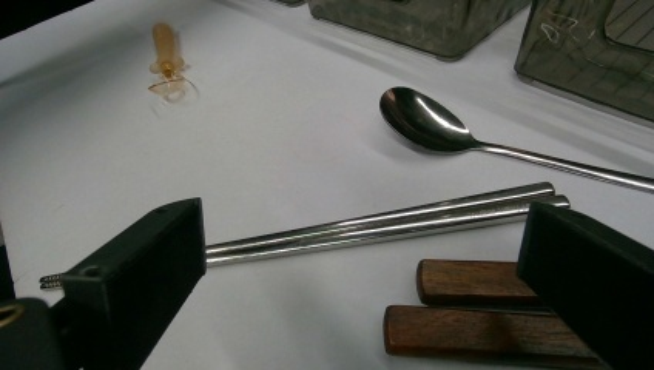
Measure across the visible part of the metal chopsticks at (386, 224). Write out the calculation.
Real size ≈ 1.2 cm
Edge pixels: (384, 213), (389, 239)
Size in the image = √((389 − 384)² + (239 − 213)²) = 26 px
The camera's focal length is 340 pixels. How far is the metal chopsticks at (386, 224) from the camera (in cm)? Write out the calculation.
Depth = focal length × real size ÷ size in the image = 340 × 1.2 ÷ 26 = 15.7 cm
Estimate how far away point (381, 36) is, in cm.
24.3
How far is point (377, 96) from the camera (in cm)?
20.5
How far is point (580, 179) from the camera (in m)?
0.14
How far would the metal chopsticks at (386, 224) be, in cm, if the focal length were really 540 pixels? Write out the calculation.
Depth = focal length × real size ÷ size in the image = 540 × 1.2 ÷ 26 = 24.9 cm
